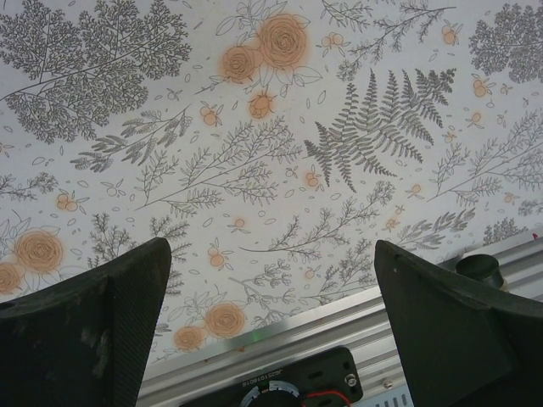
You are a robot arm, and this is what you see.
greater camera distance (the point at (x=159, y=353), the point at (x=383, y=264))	The point at (x=159, y=353)
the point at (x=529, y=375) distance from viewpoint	6.5 cm
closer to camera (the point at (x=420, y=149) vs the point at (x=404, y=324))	The point at (x=404, y=324)
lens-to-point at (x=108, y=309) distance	8.8 cm
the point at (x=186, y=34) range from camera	27.1 cm
